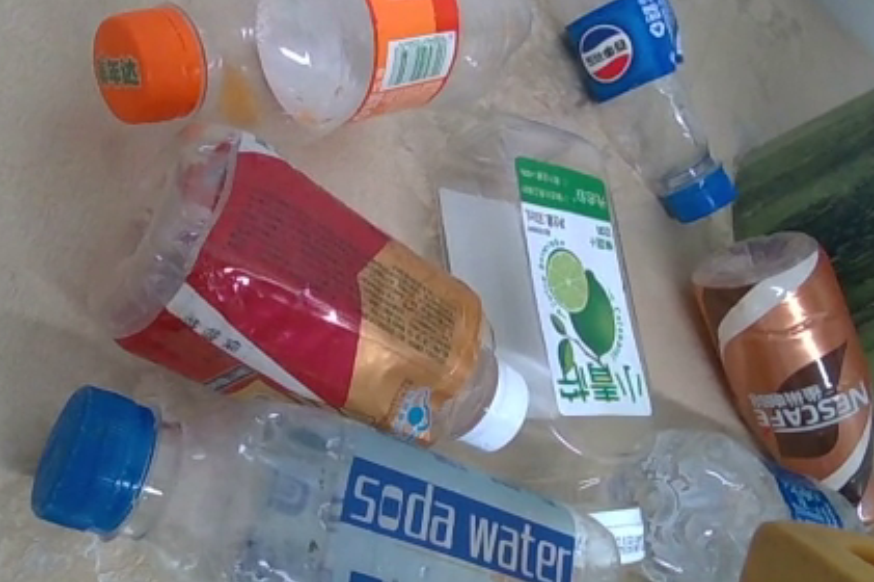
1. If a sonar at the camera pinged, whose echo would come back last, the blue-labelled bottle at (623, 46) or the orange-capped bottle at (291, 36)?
The blue-labelled bottle
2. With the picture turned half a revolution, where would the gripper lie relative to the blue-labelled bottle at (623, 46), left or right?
Right
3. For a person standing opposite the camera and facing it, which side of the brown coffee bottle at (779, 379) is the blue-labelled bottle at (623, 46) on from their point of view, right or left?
Right
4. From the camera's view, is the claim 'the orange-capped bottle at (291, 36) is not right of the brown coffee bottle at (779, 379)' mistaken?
No
